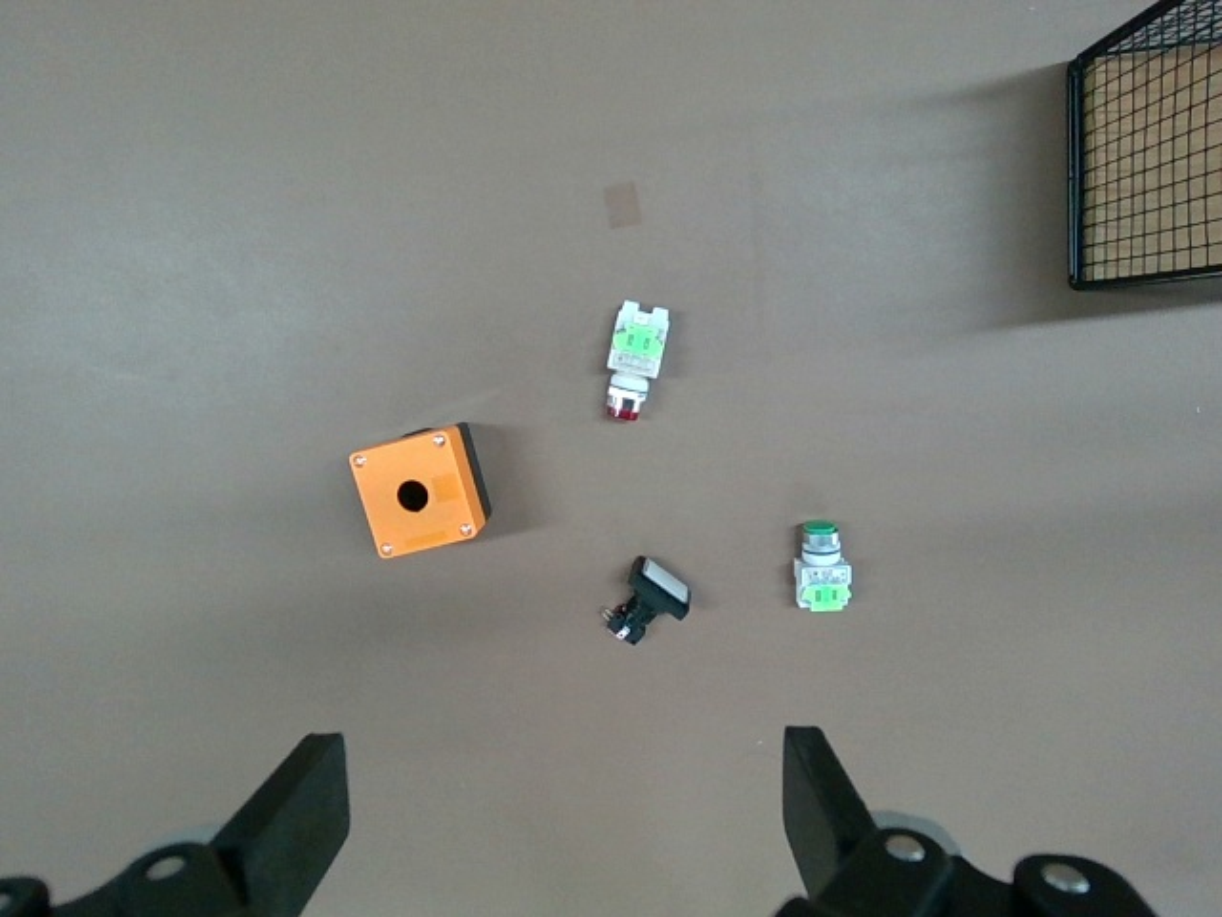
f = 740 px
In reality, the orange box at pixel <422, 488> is 8.0 centimetres wide.
